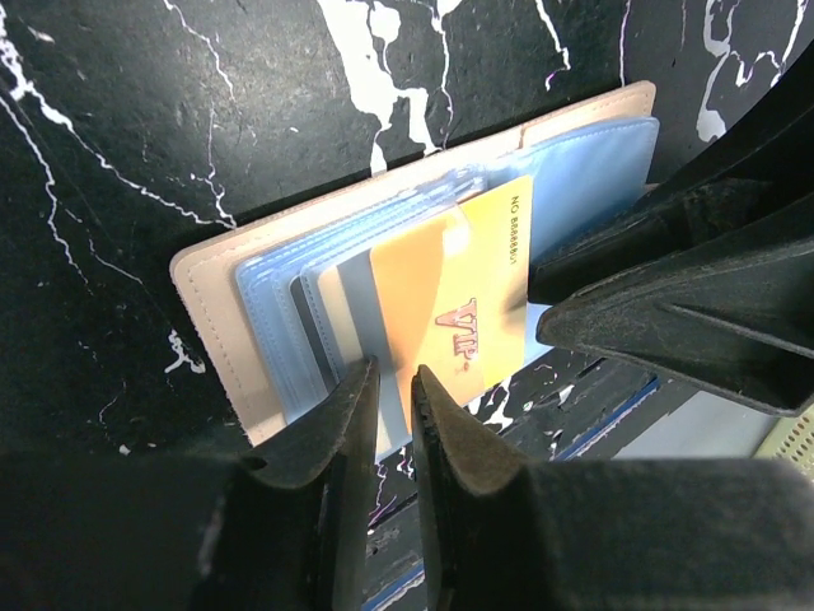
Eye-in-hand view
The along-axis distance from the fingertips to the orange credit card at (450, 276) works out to 21 millimetres.
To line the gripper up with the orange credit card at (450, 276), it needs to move 17 millimetres right.
